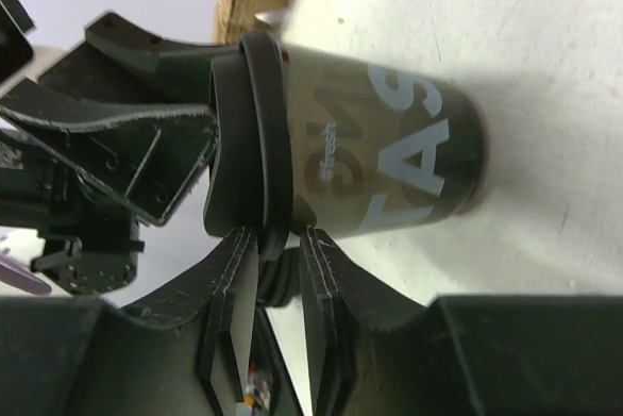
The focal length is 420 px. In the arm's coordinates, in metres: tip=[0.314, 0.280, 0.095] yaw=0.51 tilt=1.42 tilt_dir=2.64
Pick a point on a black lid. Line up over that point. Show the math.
Black lid: pixel (251, 126)
Where the gripper would land: (338, 220)
Error right in the picture ≈ 0.013 m (measured parallel to the ground, though from here the point appears left of the landing spot)
Error up in the picture ≈ 0.031 m
Picture right, in the arm's axes = (cos(yaw), sin(yaw)) = (cos(0.51), sin(0.51)) = (0.873, 0.488)
Picture up, in the arm's axes = (-sin(yaw), cos(yaw)) = (-0.488, 0.873)
Move = error right * picture right + error up * picture up = 0.013 * (0.873, 0.488) + 0.031 * (-0.488, 0.873) = (-0.004, 0.033) m
New position = tip + move = (0.314, 0.280) + (-0.004, 0.033) = (0.310, 0.313) m
Length of the move = sqrt((-0.004)^2 + 0.033^2) = 0.033 m
Lined up before the move (within 0.02 m)? 0.033 >= 0.02, so no
